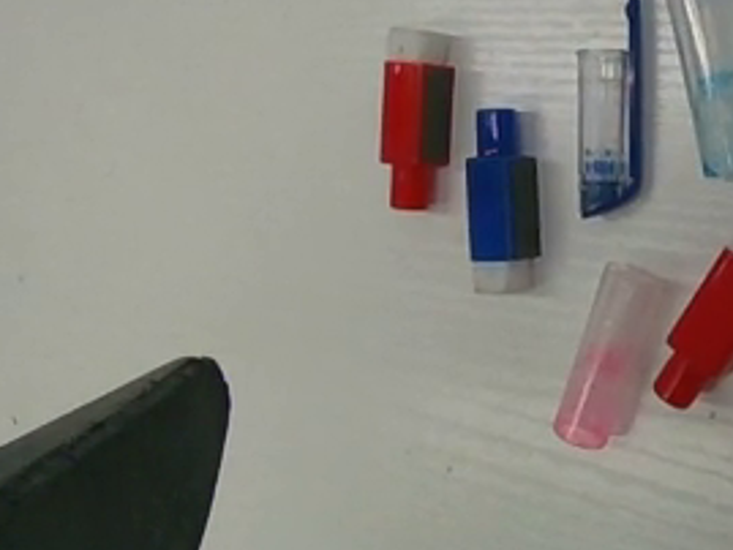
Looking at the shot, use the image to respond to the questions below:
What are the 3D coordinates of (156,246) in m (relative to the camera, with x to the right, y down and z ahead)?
(-0.056, -0.008, 0.310)

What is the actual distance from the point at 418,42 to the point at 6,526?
16.2cm

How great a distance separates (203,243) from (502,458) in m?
0.104

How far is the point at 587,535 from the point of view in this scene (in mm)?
232

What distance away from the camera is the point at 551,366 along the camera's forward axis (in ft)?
0.767

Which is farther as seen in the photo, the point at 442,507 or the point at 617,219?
the point at 442,507

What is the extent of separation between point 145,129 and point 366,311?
0.089 meters

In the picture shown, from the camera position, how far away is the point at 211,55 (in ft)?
0.953

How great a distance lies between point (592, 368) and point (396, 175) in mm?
62

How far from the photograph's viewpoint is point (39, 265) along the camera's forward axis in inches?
13.53

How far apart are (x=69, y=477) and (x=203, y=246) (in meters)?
0.190

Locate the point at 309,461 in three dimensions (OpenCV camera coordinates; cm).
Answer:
(-1.4, 4.7, 28.2)

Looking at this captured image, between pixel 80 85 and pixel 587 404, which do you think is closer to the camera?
pixel 587 404

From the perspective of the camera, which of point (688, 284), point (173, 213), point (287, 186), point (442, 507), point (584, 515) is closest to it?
point (688, 284)

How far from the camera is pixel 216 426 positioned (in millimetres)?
152

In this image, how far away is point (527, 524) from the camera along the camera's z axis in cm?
24.2

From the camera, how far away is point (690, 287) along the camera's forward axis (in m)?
0.211

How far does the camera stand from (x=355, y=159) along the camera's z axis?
26.3cm

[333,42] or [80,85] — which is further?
[80,85]

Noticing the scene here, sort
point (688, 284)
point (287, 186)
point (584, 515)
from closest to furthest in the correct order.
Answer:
point (688, 284) < point (584, 515) < point (287, 186)

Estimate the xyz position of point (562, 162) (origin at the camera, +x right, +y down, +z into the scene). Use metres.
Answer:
(0.042, -0.024, 0.227)

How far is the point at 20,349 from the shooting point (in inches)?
13.91

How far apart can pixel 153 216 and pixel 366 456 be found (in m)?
0.093
